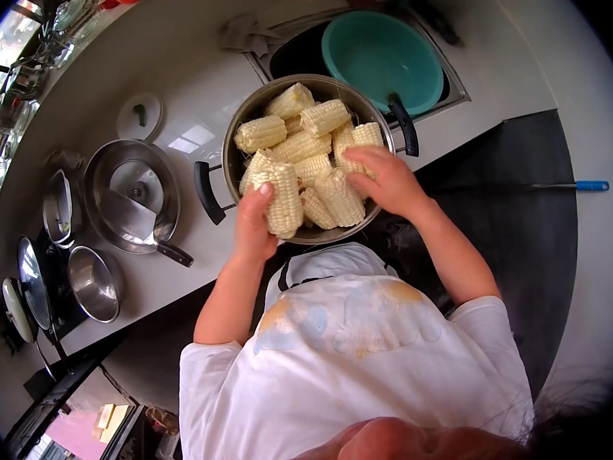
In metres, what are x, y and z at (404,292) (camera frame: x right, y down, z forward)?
(0.127, 0.080, 0.276)

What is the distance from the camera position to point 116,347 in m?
1.499

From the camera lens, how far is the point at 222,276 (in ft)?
1.024

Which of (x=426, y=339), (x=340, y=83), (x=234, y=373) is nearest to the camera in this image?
(x=426, y=339)

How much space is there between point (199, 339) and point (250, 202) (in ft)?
0.794

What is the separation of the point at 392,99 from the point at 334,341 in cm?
73.3

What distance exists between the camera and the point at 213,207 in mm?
361

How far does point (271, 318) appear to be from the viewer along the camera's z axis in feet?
0.941

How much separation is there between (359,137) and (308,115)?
0.320ft

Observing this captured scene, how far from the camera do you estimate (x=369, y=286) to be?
12.16 inches

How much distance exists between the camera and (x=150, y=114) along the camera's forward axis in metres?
0.457

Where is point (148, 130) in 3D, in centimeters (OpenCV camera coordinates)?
(-40.5, -25.9, 46.5)

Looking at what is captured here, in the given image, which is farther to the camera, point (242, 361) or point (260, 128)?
point (260, 128)

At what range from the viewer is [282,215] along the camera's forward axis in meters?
0.297

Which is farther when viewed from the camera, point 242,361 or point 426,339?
point 242,361

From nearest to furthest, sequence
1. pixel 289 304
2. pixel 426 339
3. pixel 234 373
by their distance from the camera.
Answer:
1. pixel 426 339
2. pixel 234 373
3. pixel 289 304

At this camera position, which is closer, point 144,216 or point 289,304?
point 289,304

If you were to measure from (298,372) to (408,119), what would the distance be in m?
0.419

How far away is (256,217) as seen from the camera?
0.918ft

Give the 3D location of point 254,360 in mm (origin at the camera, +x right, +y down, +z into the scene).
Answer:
(-60, 157, 244)

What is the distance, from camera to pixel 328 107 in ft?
1.202

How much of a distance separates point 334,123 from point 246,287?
30.6 centimetres

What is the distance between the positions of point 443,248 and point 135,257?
69.5 cm
